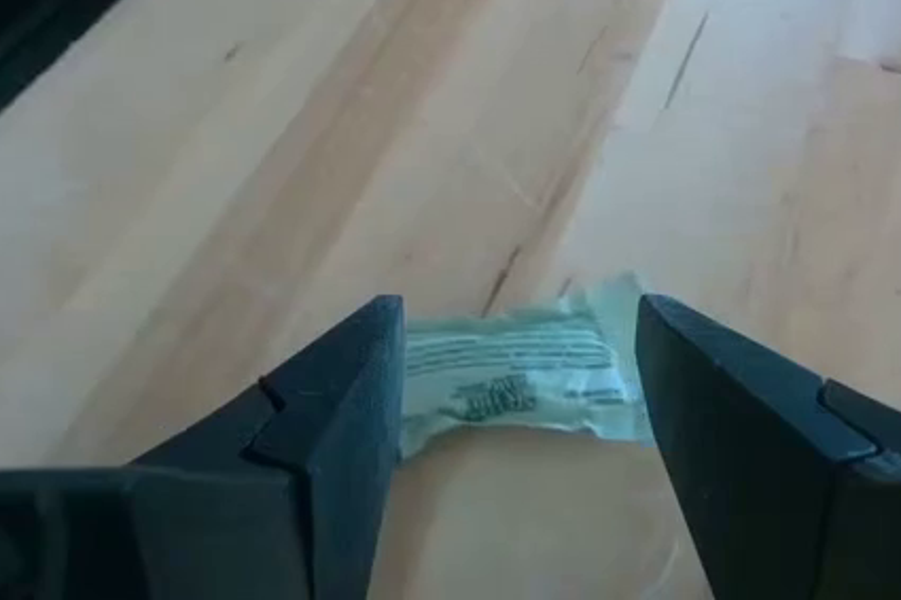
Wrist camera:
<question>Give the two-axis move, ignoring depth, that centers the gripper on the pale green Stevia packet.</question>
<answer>Left by 0mm / down by 12mm.</answer>
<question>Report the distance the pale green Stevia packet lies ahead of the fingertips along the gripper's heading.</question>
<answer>8mm.</answer>
